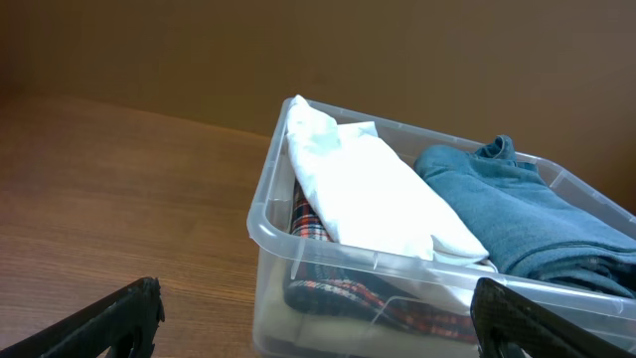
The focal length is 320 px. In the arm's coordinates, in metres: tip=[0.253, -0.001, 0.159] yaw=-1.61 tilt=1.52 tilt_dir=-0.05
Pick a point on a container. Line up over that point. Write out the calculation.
Container: pixel (292, 333)
Going straight down, the gripper lands: below the image
Offset right in the image ~ 0.014 m
Offset up in the image ~ 0.078 m
Image right, in the arm's axes = (cos(yaw), sin(yaw)) = (cos(-1.61), sin(-1.61)) = (-0.039, -0.999)
Image up, in the arm's axes = (-sin(yaw), cos(yaw)) = (0.999, -0.039)
Move = offset right * image right + offset up * image up = 0.014 * (-0.039, -0.999) + 0.078 * (0.999, -0.039) = (0.077, -0.017) m
Target = tip + move = (0.253, -0.001) + (0.077, -0.017) = (0.330, -0.018) m
Length of the move = sqrt(0.077**2 + (-0.017)**2) = 0.079 m
Lined up already (within 0.02 m)? 0.079 >= 0.02, so no
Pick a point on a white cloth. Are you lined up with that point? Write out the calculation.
White cloth: pixel (383, 213)
Going straight down, the gripper lands: below the image
Offset right in the image ~ 0.064 m
Offset up in the image ~ 0.138 m
Image right, in the arm's axes = (cos(yaw), sin(yaw)) = (cos(-1.61), sin(-1.61)) = (-0.039, -0.999)
Image up, in the arm's axes = (-sin(yaw), cos(yaw)) = (0.999, -0.039)
Move = offset right * image right + offset up * image up = 0.064 * (-0.039, -0.999) + 0.138 * (0.999, -0.039) = (0.135, -0.069) m
Target = tip + move = (0.253, -0.001) + (0.135, -0.069) = (0.388, -0.070) m
Length of the move = sqrt(0.135**2 + (-0.069)**2) = 0.152 m
Lined up (within 0.02 m)? 0.152 >= 0.02, so no
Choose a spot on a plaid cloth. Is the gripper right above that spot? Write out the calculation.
Plaid cloth: pixel (330, 291)
Going straight down, the gripper lands: below the image
Offset right in the image ~ 0.026 m
Offset up in the image ~ 0.071 m
Image right, in the arm's axes = (cos(yaw), sin(yaw)) = (cos(-1.61), sin(-1.61)) = (-0.039, -0.999)
Image up, in the arm's axes = (-sin(yaw), cos(yaw)) = (0.999, -0.039)
Move = offset right * image right + offset up * image up = 0.026 * (-0.039, -0.999) + 0.071 * (0.999, -0.039) = (0.070, -0.029) m
Target = tip + move = (0.253, -0.001) + (0.070, -0.029) = (0.323, -0.030) m
Length of the move = sqrt(0.070**2 + (-0.029)**2) = 0.076 m
Lined up (within 0.02 m)? 0.076 >= 0.02, so no
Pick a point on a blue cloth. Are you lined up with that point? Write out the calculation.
Blue cloth: pixel (549, 243)
Going straight down, the gripper lands: below the image
Offset right in the image ~ 0.199 m
Offset up in the image ~ 0.131 m
Image right, in the arm's axes = (cos(yaw), sin(yaw)) = (cos(-1.61), sin(-1.61)) = (-0.039, -0.999)
Image up, in the arm's axes = (-sin(yaw), cos(yaw)) = (0.999, -0.039)
Move = offset right * image right + offset up * image up = 0.199 * (-0.039, -0.999) + 0.131 * (0.999, -0.039) = (0.123, -0.204) m
Target = tip + move = (0.253, -0.001) + (0.123, -0.204) = (0.376, -0.205) m
Length of the move = sqrt(0.123**2 + (-0.204)**2) = 0.238 m
Lined up (within 0.02 m)? 0.238 >= 0.02, so no
